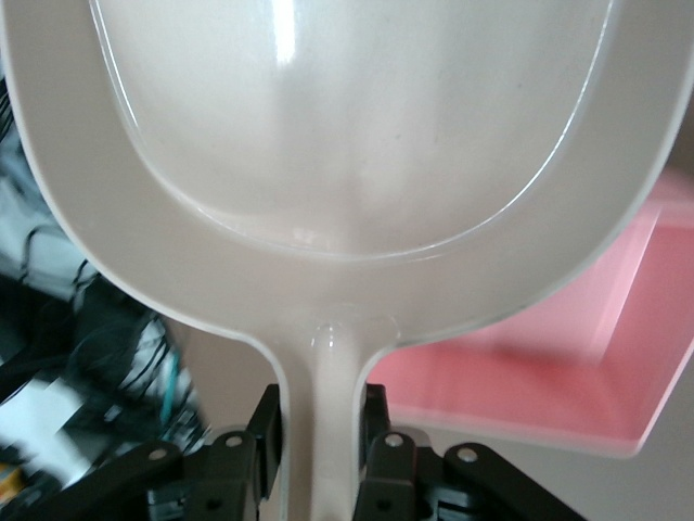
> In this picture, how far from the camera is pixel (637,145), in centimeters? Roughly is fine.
14cm
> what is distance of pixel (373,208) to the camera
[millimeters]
179mm
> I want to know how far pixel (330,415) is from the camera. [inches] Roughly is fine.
5in
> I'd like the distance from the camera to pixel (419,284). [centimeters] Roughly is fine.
17cm
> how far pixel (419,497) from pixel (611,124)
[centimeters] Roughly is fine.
14cm
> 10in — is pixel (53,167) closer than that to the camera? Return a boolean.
True
